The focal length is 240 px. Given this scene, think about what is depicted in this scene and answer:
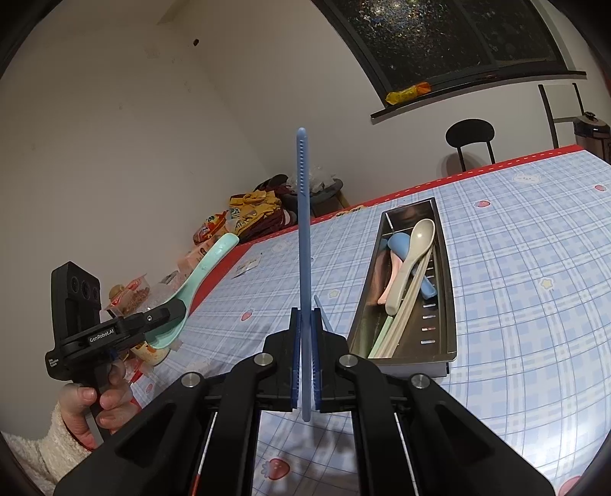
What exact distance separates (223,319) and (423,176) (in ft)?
3.88

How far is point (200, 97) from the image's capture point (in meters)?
1.10

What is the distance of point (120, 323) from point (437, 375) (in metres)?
0.27

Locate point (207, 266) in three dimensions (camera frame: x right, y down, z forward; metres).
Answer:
(-0.096, 0.012, 0.219)

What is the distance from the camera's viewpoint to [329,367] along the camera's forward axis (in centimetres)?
7.6

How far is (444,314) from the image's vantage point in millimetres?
194

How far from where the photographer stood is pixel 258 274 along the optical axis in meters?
0.55

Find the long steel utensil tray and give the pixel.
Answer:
(444, 305)

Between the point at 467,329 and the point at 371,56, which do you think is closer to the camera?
the point at 467,329

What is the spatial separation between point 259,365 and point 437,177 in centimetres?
131.7

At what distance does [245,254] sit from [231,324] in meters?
0.36

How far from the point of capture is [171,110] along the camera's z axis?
0.93 m

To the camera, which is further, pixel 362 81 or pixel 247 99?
pixel 247 99

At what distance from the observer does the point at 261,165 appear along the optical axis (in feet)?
4.71

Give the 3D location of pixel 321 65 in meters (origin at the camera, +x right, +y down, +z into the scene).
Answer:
(0.095, -1.005, 0.953)

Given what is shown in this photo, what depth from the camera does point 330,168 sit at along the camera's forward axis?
1294mm

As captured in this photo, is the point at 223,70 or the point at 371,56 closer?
the point at 371,56

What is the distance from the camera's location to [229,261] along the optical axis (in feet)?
2.56
